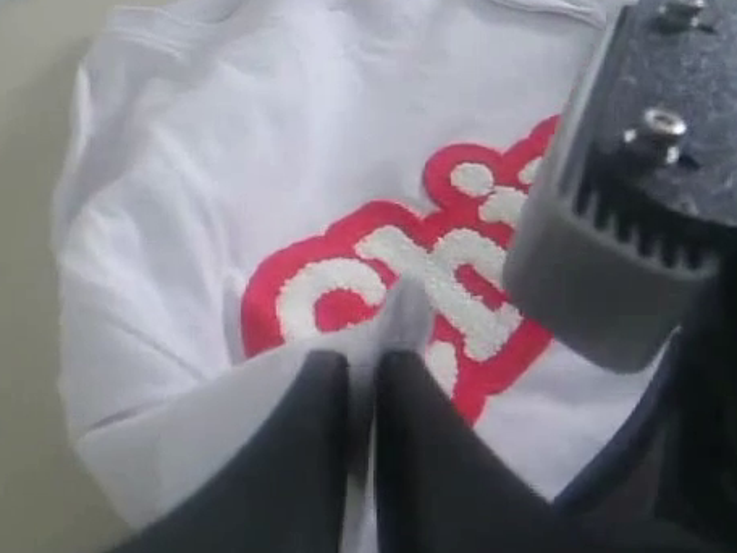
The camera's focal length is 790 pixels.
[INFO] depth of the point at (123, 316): 21.6 cm
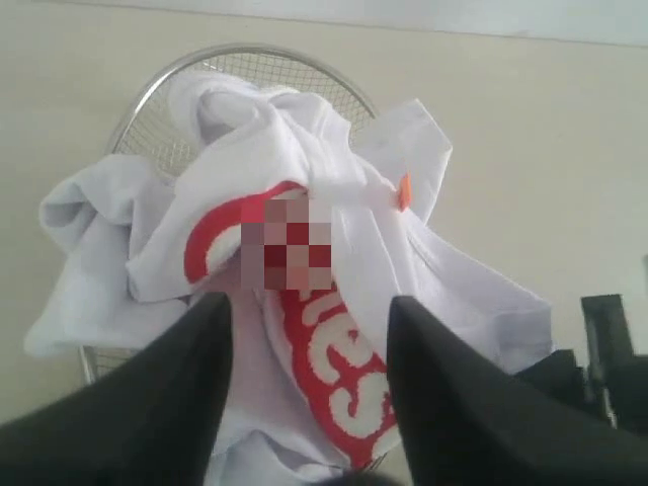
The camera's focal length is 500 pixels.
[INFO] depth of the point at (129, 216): 25.5 cm
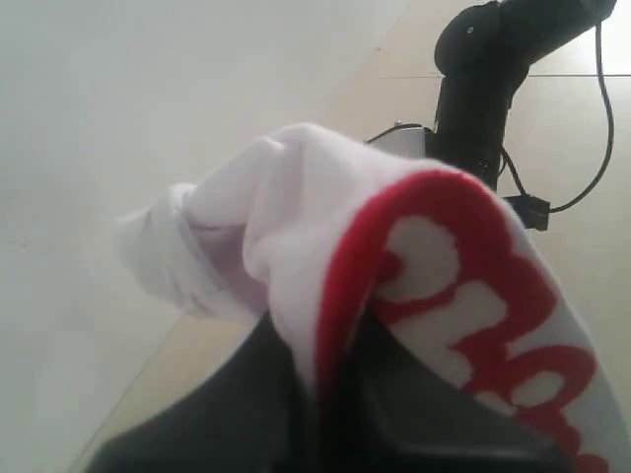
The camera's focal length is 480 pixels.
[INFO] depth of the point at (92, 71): 58.8 cm
